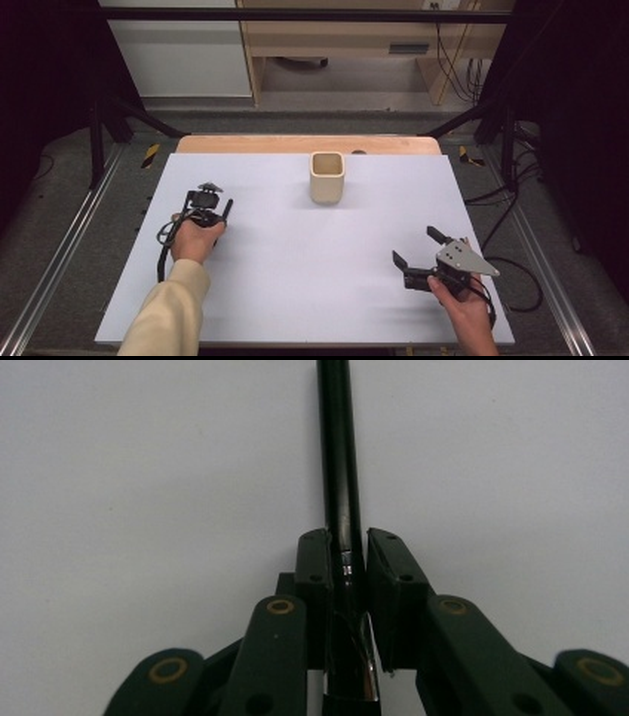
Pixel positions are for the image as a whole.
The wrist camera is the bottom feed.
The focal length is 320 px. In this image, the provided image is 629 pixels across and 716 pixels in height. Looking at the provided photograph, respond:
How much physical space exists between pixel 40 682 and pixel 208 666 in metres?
0.087

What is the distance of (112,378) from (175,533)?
0.064 meters

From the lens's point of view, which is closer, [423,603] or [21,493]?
[423,603]

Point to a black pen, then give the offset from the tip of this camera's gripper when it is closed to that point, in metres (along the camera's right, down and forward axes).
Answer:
[337, 449], offset (-0.003, -0.033, -0.020)

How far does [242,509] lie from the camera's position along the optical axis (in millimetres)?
113

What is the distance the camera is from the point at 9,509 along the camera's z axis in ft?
0.371

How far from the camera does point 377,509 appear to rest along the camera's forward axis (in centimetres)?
11.4

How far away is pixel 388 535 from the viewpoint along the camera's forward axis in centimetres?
8.9

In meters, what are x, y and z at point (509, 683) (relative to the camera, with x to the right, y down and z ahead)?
(0.030, 0.022, 0.049)

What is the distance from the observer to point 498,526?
112 mm

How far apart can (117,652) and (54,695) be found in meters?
0.024

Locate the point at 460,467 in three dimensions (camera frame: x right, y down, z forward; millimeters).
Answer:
(52, -25, 115)

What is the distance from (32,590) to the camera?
11.0 centimetres

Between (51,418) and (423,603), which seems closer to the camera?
(423,603)

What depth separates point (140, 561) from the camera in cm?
11.1

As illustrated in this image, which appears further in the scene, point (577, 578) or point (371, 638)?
point (577, 578)

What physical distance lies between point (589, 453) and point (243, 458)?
125 mm

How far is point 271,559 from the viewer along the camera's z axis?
111 millimetres
